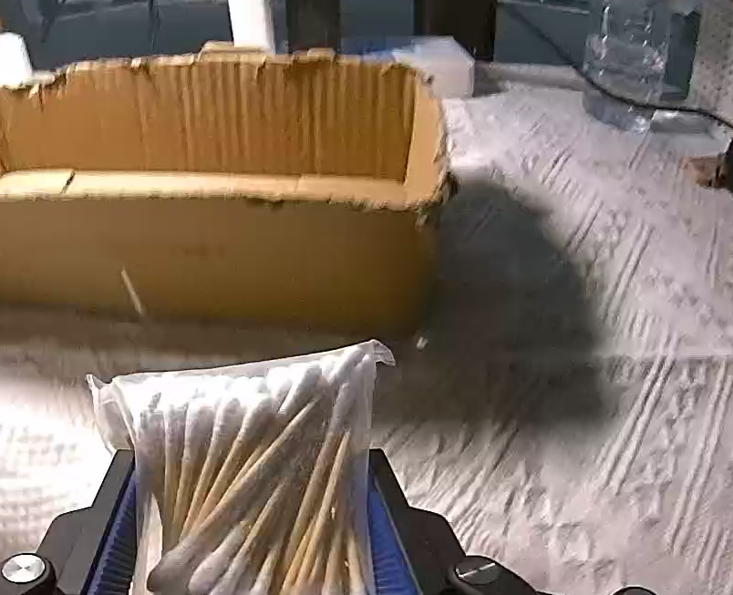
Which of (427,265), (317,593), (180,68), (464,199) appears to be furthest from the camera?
(464,199)

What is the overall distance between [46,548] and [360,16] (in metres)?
0.577

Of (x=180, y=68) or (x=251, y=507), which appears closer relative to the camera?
(x=251, y=507)

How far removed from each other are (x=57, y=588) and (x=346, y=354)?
0.079m

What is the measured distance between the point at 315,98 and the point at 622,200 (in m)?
0.184

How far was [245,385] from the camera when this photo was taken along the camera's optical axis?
11.9 centimetres

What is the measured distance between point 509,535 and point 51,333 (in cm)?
19.4

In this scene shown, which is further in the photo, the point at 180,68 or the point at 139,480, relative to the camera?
the point at 180,68

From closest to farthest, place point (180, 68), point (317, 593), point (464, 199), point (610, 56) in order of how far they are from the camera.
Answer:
point (317, 593)
point (180, 68)
point (464, 199)
point (610, 56)

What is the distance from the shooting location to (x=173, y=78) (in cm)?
26.6

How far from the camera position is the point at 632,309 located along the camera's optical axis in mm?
237

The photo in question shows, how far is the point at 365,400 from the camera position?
12.3 centimetres

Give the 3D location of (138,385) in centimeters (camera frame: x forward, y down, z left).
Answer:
(11.9, 2.0, 5.2)

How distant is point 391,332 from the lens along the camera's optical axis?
0.216m

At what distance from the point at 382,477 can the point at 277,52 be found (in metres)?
0.342

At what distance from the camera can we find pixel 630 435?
0.615 ft

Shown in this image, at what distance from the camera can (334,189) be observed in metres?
0.291

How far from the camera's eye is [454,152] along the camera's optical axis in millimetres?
331

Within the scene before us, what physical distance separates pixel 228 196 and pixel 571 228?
188 mm

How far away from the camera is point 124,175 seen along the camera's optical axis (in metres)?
0.297

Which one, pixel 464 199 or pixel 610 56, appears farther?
pixel 610 56

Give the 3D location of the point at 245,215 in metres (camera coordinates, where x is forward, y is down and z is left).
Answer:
(0.171, -0.026, 0.037)

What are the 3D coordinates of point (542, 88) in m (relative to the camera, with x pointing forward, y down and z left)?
(0.428, -0.169, -0.152)
